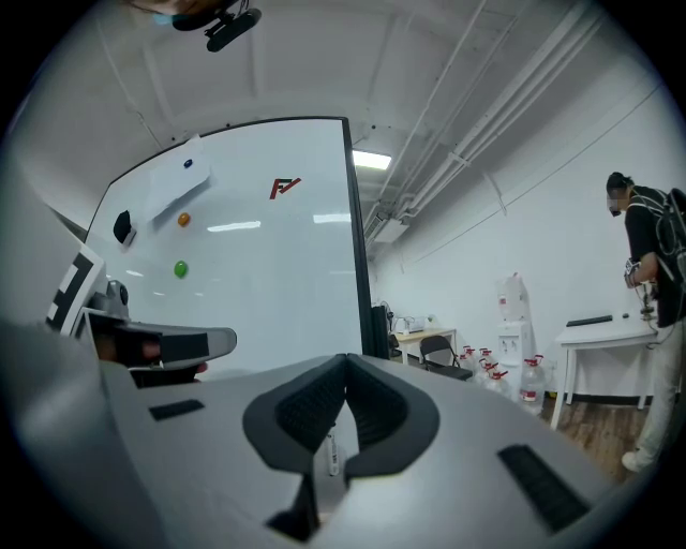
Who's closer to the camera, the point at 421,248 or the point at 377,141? point at 377,141
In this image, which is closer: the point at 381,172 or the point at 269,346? point at 269,346
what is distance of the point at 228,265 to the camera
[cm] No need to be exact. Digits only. 25
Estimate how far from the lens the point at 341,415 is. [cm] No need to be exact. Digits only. 20
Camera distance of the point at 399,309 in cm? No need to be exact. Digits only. 394
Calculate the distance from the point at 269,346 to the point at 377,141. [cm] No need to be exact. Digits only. 308
